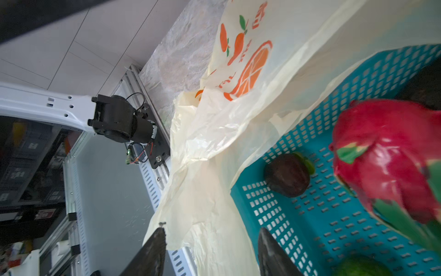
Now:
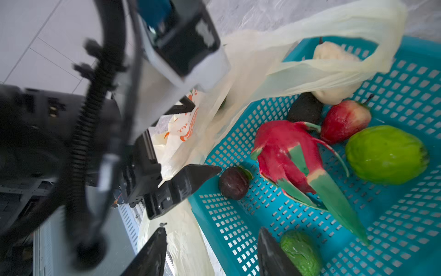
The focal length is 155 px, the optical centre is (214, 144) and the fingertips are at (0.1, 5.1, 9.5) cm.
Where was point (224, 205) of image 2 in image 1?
[267, 198]
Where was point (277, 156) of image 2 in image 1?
[393, 166]
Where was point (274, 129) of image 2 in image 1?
[394, 116]
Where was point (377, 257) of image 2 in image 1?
out of view
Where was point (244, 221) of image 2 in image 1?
[289, 222]
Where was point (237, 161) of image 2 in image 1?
[294, 145]
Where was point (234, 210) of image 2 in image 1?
[279, 206]
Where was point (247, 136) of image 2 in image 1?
[324, 116]
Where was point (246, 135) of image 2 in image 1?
[323, 114]
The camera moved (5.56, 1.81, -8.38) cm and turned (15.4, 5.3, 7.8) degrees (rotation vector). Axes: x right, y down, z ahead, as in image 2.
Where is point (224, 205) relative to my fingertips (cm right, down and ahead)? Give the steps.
In image 1: (267, 198)
Lens distortion: small
Without the rotation = (267, 198) rotated by (-15.4, -5.3, -7.8) degrees = (268, 240)
Disparity in x = 268 − 224 = 44 px
Pixels from centre = 268 − 214 = 54 px
Depth = (focal length × move right − pixels from centre × move ahead) / disparity = (155 × 5.56 − 54 × (-8.38)) / 44 = (861.8 − (-452.52)) / 44 = 1314.32 / 44 = 29.9 cm
Right of the camera ≈ 1.8 cm
Down from the camera ≈ 11.0 cm
From the fingertips = (right, down, depth) − fingertips = (1.8, 11.0, 29.9) − (0.1, 5.1, 9.5) = (1.7, 5.9, 20.4) cm
If I closed now, would that point be between the fingertips? no
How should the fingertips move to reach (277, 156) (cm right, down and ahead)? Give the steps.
In image 1: (393, 166)
Lens distortion: small
Without the rotation = (393, 166) rotated by (-15.4, -5.3, -7.8) degrees = (375, 183)
Disparity in x = 375 − 277 = 98 px
Pixels from centre = 375 − 214 = 161 px
Depth = (focal length × move right − pixels from centre × move ahead) / disparity = (155 × 5.56 − 161 × (-8.38)) / 98 = (861.8 − (-1349.18)) / 98 = 2210.98 / 98 = 22.6 cm
Right of the camera = (x − centre x) × depth / focal length = (277 − 214) × 22.6 / 155 = 9.2 cm
Down from the camera = (y − centre y) × depth / focal length = (156 − 144) × 22.6 / 155 = 1.7 cm
From the fingertips = (right, down, depth) − fingertips = (9.2, 1.7, 22.6) − (0.1, 5.1, 9.5) = (9.1, -3.4, 13.1) cm
If I closed now, would that point be between the fingertips? no
